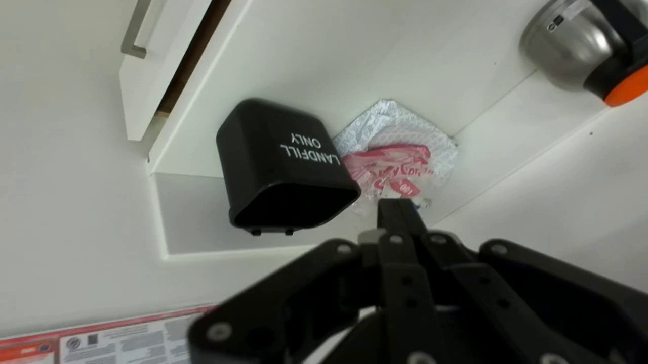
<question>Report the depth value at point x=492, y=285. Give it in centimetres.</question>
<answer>9.5</answer>
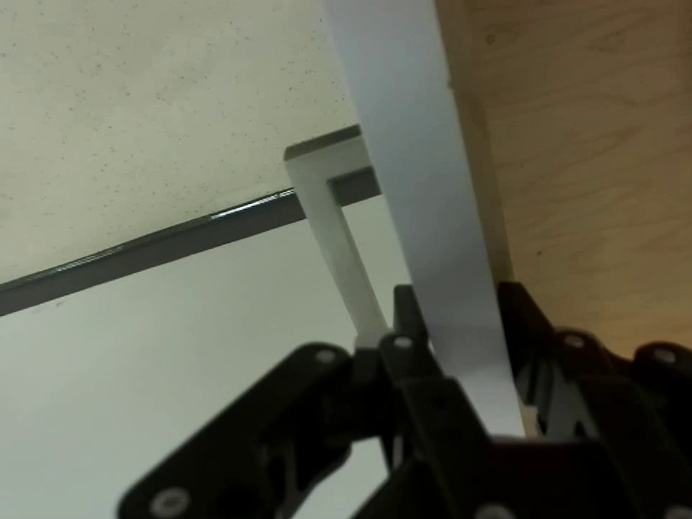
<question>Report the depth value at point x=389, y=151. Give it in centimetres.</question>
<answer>11.3</answer>
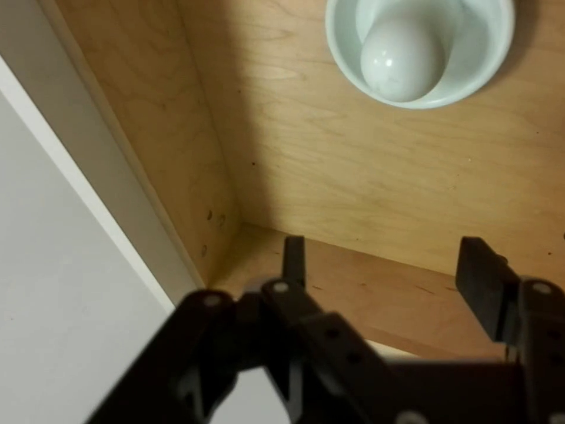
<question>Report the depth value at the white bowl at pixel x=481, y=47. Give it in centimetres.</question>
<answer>21.4</answer>
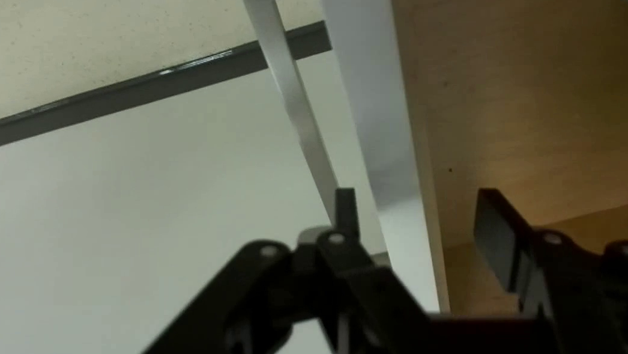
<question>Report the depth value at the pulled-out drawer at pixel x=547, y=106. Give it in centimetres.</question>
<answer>27.4</answer>
